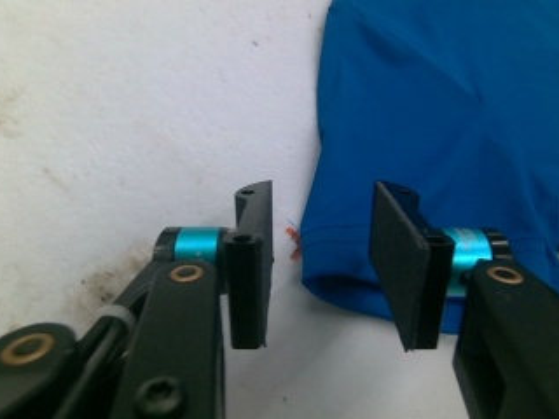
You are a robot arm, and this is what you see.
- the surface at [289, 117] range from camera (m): 0.152
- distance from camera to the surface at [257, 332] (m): 0.082
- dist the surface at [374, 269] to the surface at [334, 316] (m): 0.021
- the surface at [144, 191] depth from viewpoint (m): 0.123
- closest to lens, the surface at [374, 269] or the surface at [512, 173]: surface at [374, 269]
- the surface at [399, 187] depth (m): 0.102
